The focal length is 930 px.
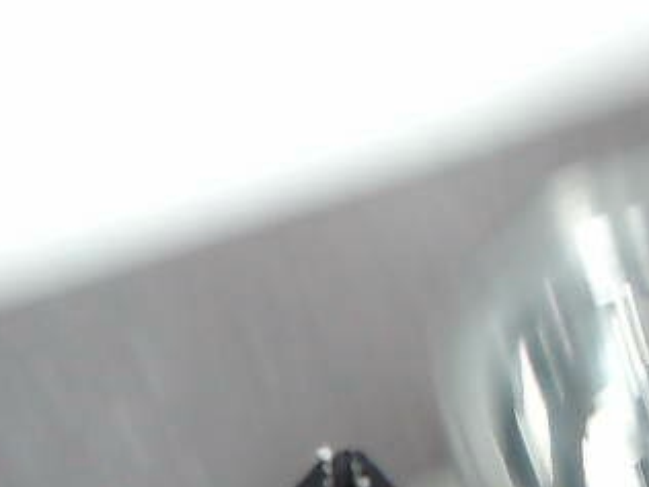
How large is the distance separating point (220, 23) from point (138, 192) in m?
0.147

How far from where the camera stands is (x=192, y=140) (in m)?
0.750

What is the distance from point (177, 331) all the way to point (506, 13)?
1.222 ft

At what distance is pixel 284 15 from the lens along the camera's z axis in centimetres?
74.2

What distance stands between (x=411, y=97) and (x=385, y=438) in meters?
0.353

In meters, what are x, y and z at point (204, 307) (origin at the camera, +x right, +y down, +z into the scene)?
(-0.089, 0.047, 0.688)

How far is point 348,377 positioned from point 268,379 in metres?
0.056

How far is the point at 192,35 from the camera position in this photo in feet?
2.400

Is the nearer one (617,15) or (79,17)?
(79,17)

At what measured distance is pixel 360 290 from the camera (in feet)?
2.175

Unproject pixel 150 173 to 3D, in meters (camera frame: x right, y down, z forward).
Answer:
(-0.138, -0.055, 0.751)

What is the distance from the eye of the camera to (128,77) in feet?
2.393

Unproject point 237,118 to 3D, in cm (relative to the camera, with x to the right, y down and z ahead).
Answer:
(-7.0, -10.0, 75.2)

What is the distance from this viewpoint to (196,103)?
0.744 metres

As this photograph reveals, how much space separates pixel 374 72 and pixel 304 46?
0.199 feet

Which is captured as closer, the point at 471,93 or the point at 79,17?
the point at 79,17

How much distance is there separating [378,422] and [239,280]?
22.2cm

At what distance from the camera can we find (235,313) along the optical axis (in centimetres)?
67.5

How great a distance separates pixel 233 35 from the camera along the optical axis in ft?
2.420

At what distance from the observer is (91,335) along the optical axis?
685mm
